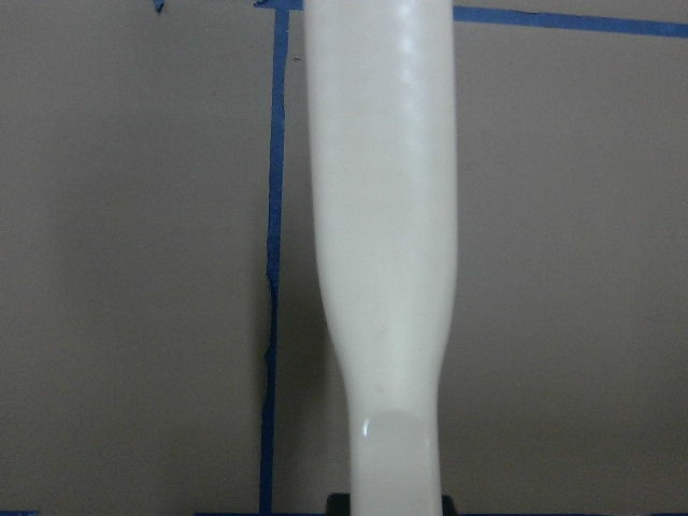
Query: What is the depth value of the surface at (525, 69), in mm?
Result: 362 millimeters
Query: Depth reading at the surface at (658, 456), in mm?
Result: 421 millimeters
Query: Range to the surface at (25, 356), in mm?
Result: 378 millimeters
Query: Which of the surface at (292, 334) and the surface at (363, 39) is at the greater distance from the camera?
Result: the surface at (292, 334)
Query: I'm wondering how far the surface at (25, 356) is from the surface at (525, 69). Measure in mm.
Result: 432 millimeters
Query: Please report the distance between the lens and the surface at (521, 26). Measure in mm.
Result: 357 millimeters
